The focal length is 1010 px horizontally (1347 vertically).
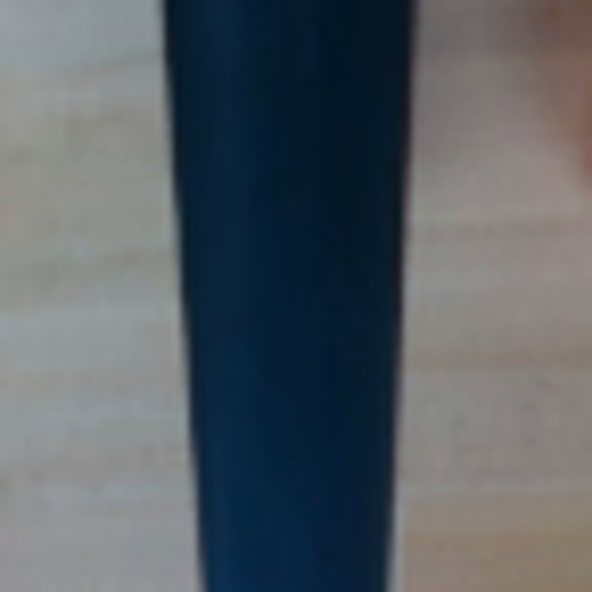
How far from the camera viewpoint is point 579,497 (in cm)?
30.3

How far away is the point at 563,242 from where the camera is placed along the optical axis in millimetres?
259

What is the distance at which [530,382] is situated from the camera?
280 mm

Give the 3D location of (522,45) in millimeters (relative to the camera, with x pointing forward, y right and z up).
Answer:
(231, 51, 42)

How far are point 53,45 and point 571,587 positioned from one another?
20.0 cm

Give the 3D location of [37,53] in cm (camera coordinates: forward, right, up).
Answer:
(22.4, -5.9, 4.1)

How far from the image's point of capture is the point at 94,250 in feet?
0.824

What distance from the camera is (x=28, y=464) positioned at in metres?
0.284

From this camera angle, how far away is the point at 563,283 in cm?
26.5

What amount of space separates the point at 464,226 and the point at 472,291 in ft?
0.052

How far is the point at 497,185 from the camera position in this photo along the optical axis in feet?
0.816

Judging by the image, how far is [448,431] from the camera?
28.7 centimetres

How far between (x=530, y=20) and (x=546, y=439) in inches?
3.91

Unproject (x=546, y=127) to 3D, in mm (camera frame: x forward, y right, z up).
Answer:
(242, 58, 30)

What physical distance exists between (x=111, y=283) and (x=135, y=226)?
0.015 meters

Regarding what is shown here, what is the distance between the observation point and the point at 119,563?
0.305m

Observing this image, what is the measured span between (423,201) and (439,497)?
3.09 inches
